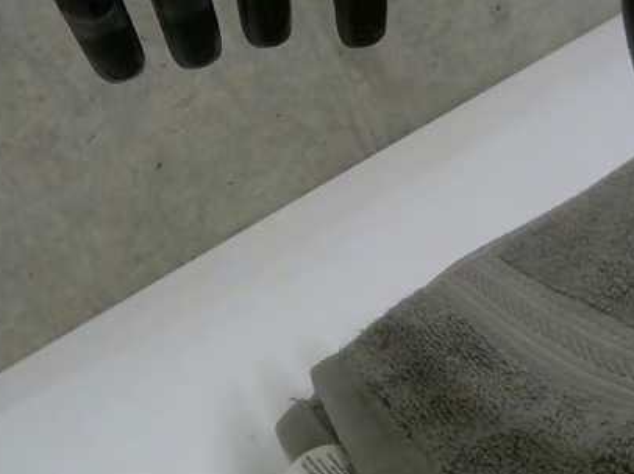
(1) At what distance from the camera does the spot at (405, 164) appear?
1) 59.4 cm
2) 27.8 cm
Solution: 1) 59.4 cm
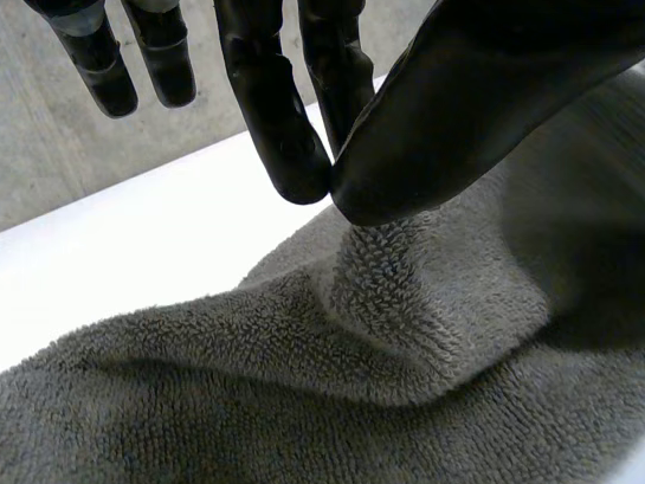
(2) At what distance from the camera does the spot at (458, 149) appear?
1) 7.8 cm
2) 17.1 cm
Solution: 1) 7.8 cm
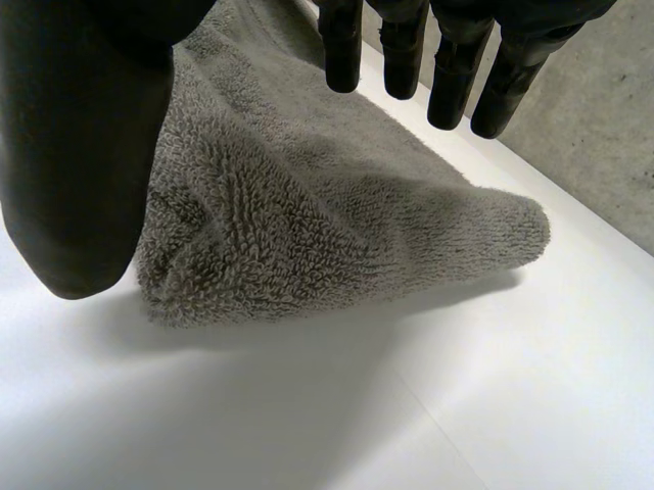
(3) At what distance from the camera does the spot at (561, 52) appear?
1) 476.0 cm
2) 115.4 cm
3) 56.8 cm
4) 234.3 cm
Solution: 3) 56.8 cm
